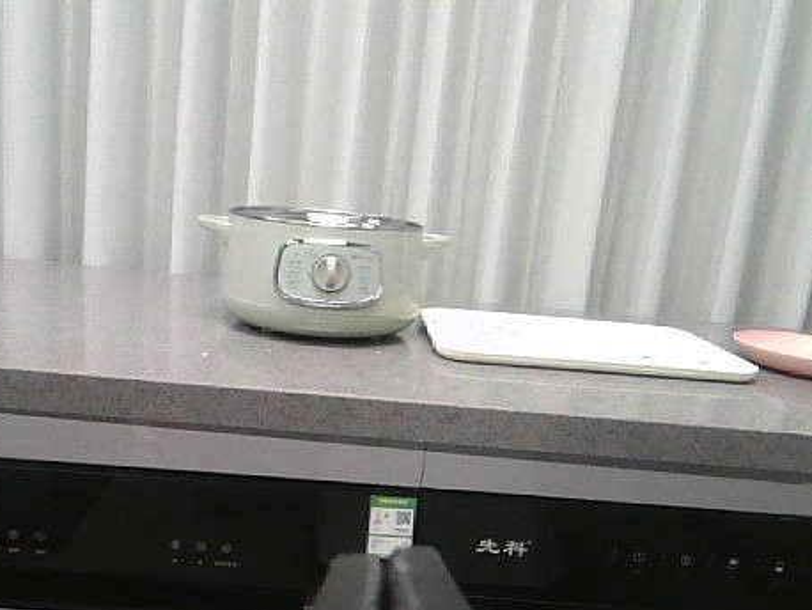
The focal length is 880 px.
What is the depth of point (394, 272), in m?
1.004
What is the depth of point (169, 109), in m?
1.381
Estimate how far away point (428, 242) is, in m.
1.057
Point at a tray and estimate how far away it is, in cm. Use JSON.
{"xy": [587, 343], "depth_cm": 112.1}
